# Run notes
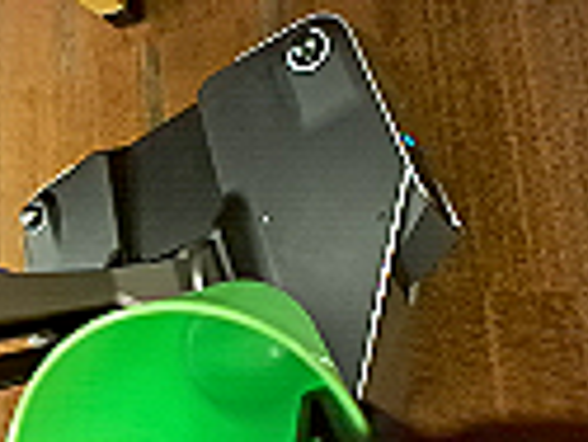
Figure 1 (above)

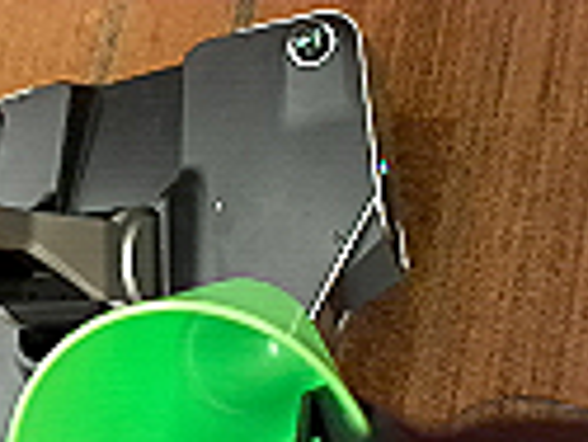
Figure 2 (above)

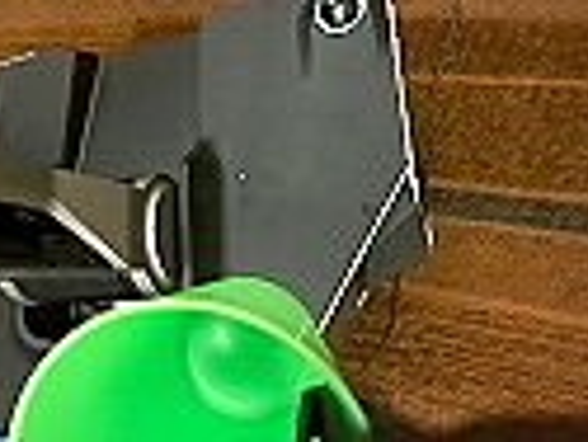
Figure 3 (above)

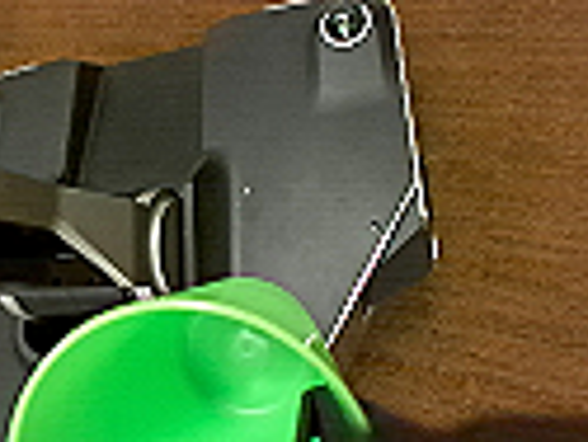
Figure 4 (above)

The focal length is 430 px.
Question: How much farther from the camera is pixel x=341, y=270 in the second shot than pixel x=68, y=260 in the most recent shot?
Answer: 4.9 in.

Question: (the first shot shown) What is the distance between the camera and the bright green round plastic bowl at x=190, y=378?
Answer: 6.8 in.

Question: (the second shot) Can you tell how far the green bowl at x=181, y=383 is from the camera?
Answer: 6.7 in.

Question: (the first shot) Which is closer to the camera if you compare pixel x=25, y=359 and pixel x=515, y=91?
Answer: Pixel x=25, y=359.

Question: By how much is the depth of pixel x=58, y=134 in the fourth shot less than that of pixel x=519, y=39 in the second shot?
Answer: 6.0 in.

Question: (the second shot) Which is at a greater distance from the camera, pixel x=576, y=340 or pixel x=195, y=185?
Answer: Pixel x=576, y=340.

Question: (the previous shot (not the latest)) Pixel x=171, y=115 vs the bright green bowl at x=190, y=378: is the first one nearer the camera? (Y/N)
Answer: N.

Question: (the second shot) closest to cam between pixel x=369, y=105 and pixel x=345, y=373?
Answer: Pixel x=369, y=105.

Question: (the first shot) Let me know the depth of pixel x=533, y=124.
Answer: 26.2 in.

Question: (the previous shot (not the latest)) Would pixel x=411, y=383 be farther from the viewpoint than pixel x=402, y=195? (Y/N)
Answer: Y.

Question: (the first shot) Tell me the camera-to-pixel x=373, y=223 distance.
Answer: 18.2 in.

